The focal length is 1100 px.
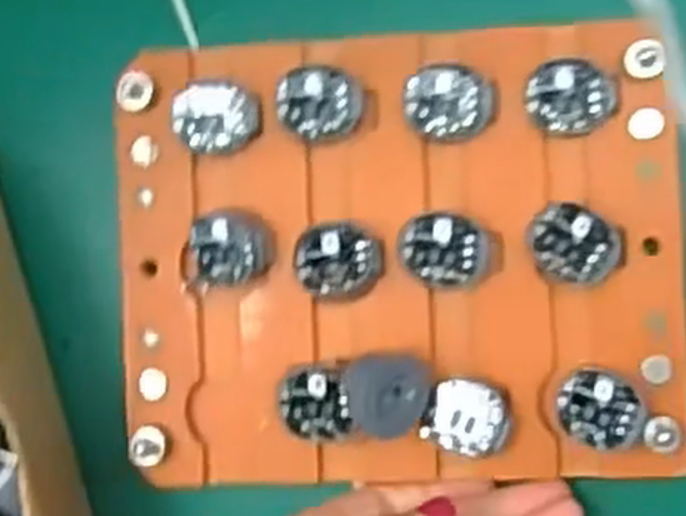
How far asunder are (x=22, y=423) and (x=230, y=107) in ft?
0.40

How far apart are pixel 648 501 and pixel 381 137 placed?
151 millimetres

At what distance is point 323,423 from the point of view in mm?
367

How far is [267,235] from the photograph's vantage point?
37.1cm

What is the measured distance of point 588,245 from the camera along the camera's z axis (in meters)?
0.35

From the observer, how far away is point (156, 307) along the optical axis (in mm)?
385

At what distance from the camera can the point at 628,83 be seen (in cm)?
35.1

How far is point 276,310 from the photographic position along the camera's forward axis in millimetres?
377

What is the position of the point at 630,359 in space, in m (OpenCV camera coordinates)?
(0.094, 0.033, 0.355)

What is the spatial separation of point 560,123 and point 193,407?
158 millimetres

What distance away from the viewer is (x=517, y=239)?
14.28 inches

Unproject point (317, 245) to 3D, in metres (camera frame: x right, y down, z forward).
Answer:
(-0.008, -0.004, 0.370)

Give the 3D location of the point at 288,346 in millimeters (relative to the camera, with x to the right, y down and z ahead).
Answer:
(-19, 30, 377)

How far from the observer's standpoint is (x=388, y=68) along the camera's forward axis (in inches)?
14.47

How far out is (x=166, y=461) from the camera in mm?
379

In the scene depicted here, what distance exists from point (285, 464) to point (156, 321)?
0.07 m

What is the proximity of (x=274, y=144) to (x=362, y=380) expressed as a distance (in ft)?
0.29

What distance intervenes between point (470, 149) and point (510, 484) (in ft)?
0.37
